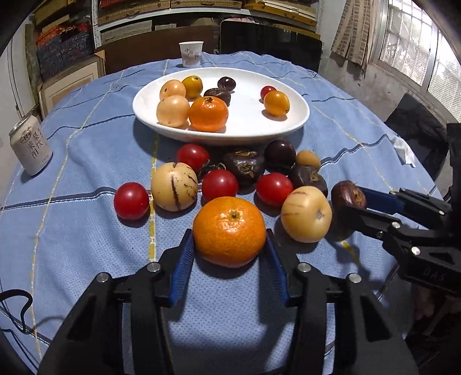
- Ranking the objects by how close they appear to the image's bottom edge, closest first, does the paper cup rank above the striped yellow fruit @ (173, 186)?
- No.
- For a loop over y counting up from 0 in top-left-origin pixel coordinates, which is reached first, the striped yellow fruit @ (173, 186) or the paper cup?
- The paper cup.
- Suppose you list the objects from nearest to farthest relative to the camera. Is the striped yellow fruit @ (173, 186) listed later than the paper cup?
- No.
- For the paper cup and the orange mandarin @ (230, 231) to be equally far from the camera by moving only the orange mandarin @ (230, 231), should the orange mandarin @ (230, 231) go away from the camera or toward the camera?
- Away from the camera.
